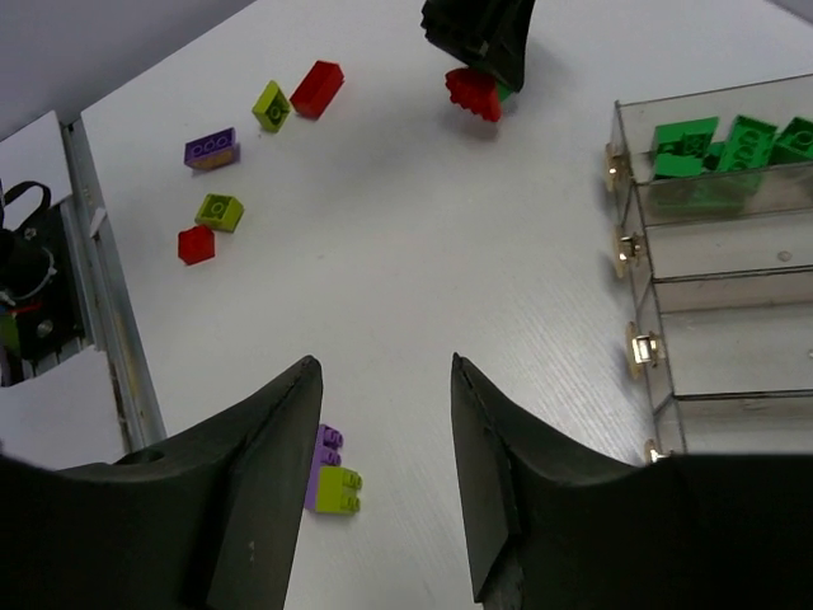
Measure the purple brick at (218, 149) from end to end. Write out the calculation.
Actual size ≈ 6.5 cm
Endpoints: (185, 160), (237, 143)
Apparent size = √((237 - 185)² + (160 - 143)²) = 55 px
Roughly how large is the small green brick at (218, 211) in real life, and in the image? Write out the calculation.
Actual size ≈ 4.3 cm
Endpoints: (202, 206), (239, 218)
Apparent size = √((239 - 202)² + (218 - 206)²) = 39 px
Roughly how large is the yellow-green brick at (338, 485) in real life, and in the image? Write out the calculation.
Actual size ≈ 3.3 cm
Endpoints: (336, 513), (341, 466)
Apparent size = √((341 - 336)² + (513 - 466)²) = 47 px
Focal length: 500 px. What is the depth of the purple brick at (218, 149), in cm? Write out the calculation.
Depth = focal length · actual size / apparent size = 500 · 6.5 / 55 = 59.1 cm
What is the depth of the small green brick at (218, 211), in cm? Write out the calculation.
Depth = focal length · actual size / apparent size = 500 · 4.3 / 39 = 55.1 cm
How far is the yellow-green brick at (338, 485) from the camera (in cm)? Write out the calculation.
Depth = focal length · actual size / apparent size = 500 · 3.3 / 47 = 35.1 cm
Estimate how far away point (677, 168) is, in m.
0.376
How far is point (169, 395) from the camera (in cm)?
46.9
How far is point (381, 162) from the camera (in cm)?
51.7
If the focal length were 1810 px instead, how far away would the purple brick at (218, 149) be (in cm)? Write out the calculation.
Depth = focal length · actual size / apparent size = 1810 · 6.5 / 55 = 213.9 cm
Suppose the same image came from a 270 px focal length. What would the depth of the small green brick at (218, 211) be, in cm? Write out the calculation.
Depth = focal length · actual size / apparent size = 270 · 4.3 / 39 = 29.8 cm
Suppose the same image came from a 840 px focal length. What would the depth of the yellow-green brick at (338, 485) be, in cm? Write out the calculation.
Depth = focal length · actual size / apparent size = 840 · 3.3 / 47 = 59.0 cm
